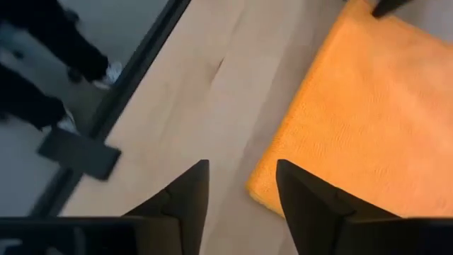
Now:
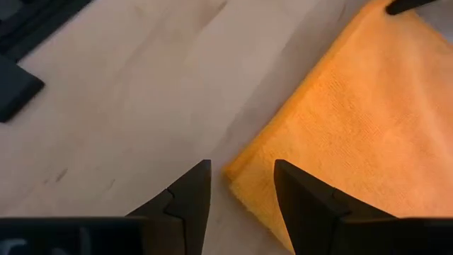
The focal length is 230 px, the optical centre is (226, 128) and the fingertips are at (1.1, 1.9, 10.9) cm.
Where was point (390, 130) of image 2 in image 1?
[374, 124]
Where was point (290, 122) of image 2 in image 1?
[286, 138]
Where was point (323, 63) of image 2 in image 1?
[304, 85]
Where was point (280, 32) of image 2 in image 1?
[267, 70]
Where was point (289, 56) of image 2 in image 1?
[277, 86]
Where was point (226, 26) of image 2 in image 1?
[226, 78]
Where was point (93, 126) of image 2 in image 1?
[156, 171]
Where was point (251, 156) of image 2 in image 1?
[262, 170]
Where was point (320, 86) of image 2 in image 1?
[305, 103]
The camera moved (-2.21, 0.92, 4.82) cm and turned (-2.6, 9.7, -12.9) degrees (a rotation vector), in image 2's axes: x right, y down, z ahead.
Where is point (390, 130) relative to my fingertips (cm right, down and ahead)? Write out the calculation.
Match in image 1: (374, 124)
Lens distortion: small
With the camera's turn undone = (374, 124) rotated by (2.6, -9.7, 12.9) degrees = (323, 141)
Disparity in x = 323 - 390 = -67 px
Pixels from centre = 323 - 226 = 97 px
Depth = (focal length · move right - pixels from centre · move ahead) / disparity = (230 · (-2.21) - 97 · 4.82) / (-67) = (-508.3 - 467.54) / (-67) = -975.84 / (-67) = 14.6 cm
Right of the camera = (x - centre x) · depth / focal length = (390 - 226) · 14.6 / 230 = 10.4 cm
Down from the camera = (y - centre y) · depth / focal length = (130 - 128) · 14.6 / 230 = 0.1 cm
Offset = (right, down, depth) - fingertips = (10.4, 0.1, 14.6) - (1.1, 1.9, 10.9) = (9.3, -1.8, 3.7) cm
Between the fingers? no
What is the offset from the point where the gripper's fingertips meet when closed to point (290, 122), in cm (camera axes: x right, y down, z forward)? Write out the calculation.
Match in image 1: (286, 138)
Lens distortion: small
With the camera's turn undone = (286, 138) rotated by (2.6, -9.7, 12.9) degrees = (244, 136)
Disparity in x = 244 - 290 = -46 px
Pixels from centre = 244 - 226 = 18 px
Depth = (focal length · move right - pixels from centre · move ahead) / disparity = (230 · (-2.21) - 18 · 4.82) / (-46) = (-508.3 - 86.76) / (-46) = -595.06 / (-46) = 12.9 cm
Right of the camera = (x - centre x) · depth / focal length = (290 - 226) · 12.9 / 230 = 3.6 cm
Down from the camera = (y - centre y) · depth / focal length = (122 - 128) · 12.9 / 230 = -0.3 cm
Offset = (right, down, depth) - fingertips = (3.6, -0.3, 12.9) - (1.1, 1.9, 10.9) = (2.5, -2.2, 2.0) cm
Between the fingers? no
